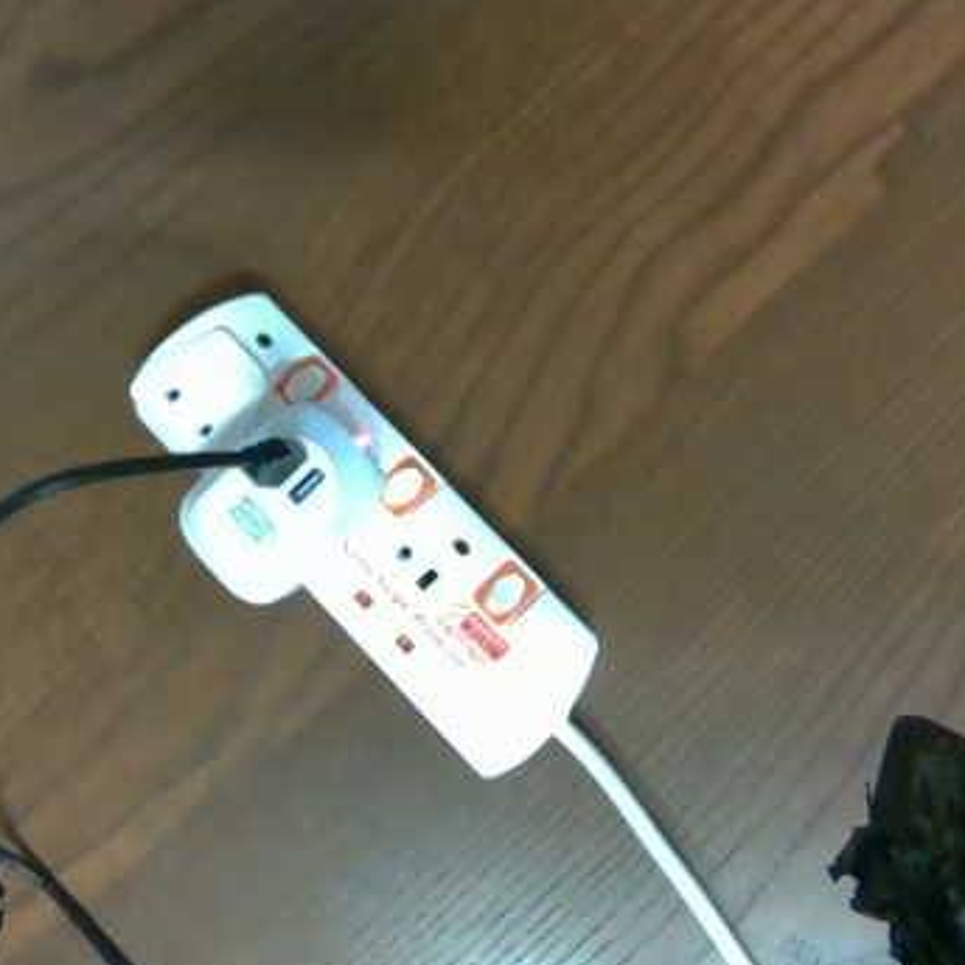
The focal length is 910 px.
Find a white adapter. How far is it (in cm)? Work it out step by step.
Pixel: (346, 520)
Edge pixels: (157, 349), (542, 742)
Span in pixels = √((542 − 157)² + (742 − 349)²) = 550 px
Physical span ≈ 20.6 cm
Distance = focal length × physical span / span in pixels = 910 × 20.6 / 550 = 34.1 cm
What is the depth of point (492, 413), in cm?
36.4
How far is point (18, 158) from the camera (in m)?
0.392
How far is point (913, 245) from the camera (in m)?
0.350
